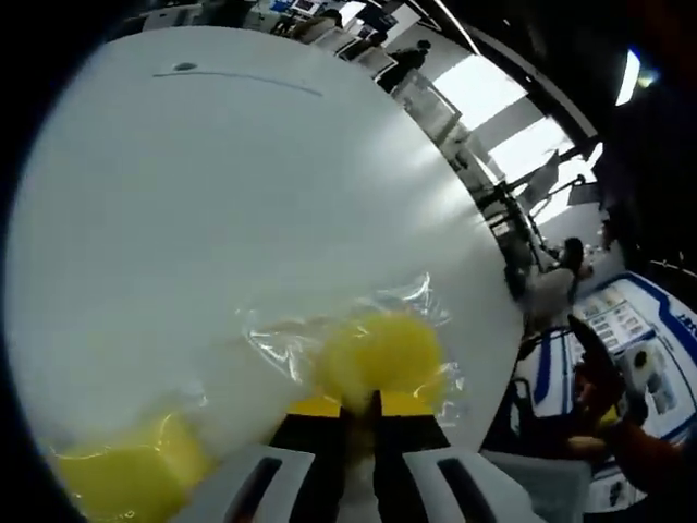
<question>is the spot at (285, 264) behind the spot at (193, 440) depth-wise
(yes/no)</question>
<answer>Yes</answer>
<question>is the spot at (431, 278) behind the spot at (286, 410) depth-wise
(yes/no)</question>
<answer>Yes</answer>
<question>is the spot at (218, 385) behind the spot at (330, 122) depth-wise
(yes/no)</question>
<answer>No</answer>
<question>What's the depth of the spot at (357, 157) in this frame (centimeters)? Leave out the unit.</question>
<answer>24.8</answer>
